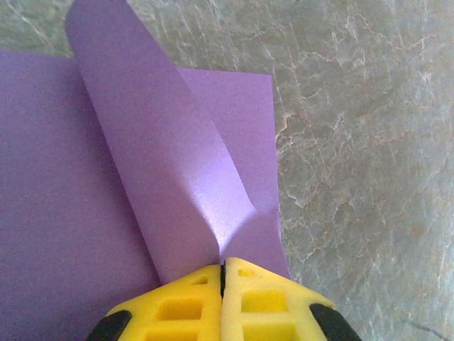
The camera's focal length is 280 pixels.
Prompt: how far should the hand go to the side and up or down to be in front of the paper seen at x=57, y=177
Give it in cm. Round it.
Response: Left by 4 centimetres, up by 4 centimetres.

